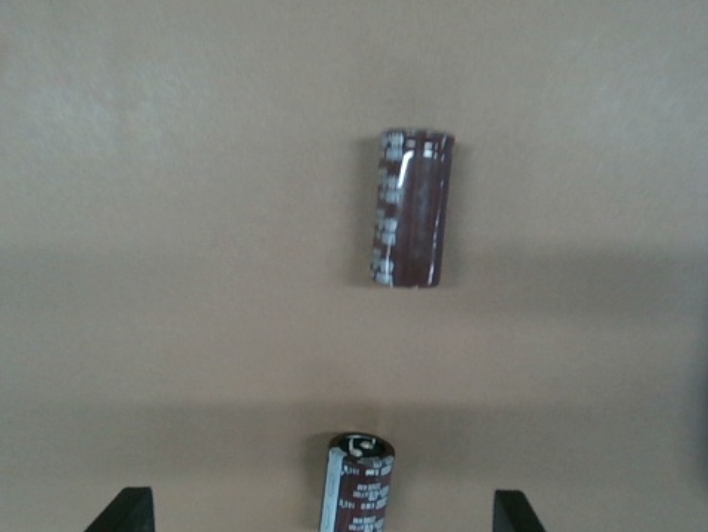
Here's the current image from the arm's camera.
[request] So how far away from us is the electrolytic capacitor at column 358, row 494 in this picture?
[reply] 24.2 centimeters
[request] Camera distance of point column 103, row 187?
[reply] 25.4 centimeters
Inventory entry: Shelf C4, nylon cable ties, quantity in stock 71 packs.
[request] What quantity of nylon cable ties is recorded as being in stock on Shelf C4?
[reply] The recorded quantity is 71 packs.
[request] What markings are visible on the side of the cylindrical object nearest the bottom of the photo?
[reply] A pale stripe and pale printed text
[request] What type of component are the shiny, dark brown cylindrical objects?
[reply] Electrolytic capacitors
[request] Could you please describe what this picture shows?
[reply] The picture shows two dark brown cylindrical capacitors with pale markings on a plain beige surface, with two dark gripper tips visible at the bottom edge.
